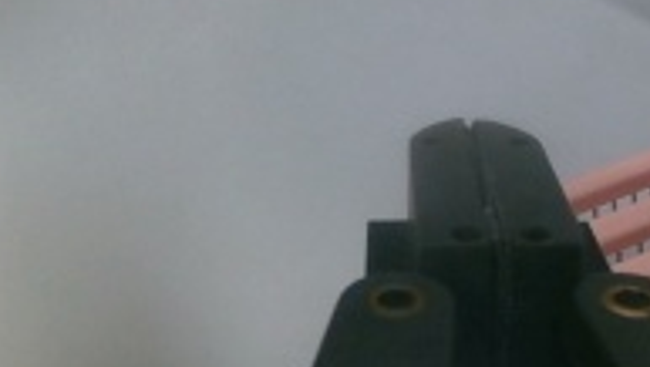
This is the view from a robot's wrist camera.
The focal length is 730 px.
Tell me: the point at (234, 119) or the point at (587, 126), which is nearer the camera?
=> The point at (587, 126)
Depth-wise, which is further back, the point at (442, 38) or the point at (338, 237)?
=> The point at (442, 38)
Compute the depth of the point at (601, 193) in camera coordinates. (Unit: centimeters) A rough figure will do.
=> 15 centimeters
